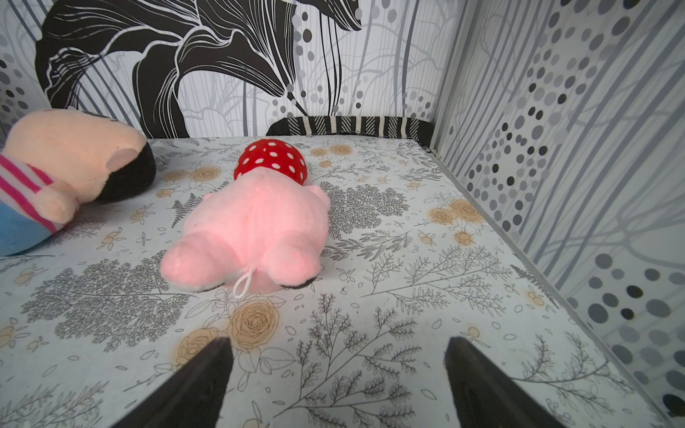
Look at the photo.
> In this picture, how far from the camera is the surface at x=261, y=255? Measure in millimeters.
159 mm
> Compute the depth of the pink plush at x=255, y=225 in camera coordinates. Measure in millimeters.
158 mm
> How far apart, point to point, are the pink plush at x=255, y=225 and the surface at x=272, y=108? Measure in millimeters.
334 mm
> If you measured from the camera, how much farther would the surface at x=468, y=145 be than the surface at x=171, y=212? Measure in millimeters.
140 mm
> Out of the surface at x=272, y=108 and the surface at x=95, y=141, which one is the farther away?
The surface at x=272, y=108
